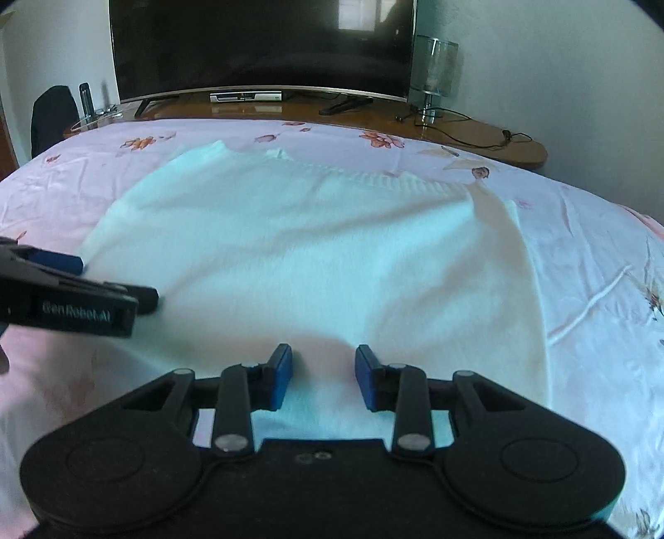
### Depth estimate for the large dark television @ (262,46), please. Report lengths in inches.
29.0 in.

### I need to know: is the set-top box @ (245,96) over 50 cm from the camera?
Yep.

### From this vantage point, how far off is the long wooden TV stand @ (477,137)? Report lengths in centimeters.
74.4 cm.

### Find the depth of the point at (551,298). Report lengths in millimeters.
199 mm.

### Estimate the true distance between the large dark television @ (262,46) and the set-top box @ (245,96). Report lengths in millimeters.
193 mm.

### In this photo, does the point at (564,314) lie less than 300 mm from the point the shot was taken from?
Yep.

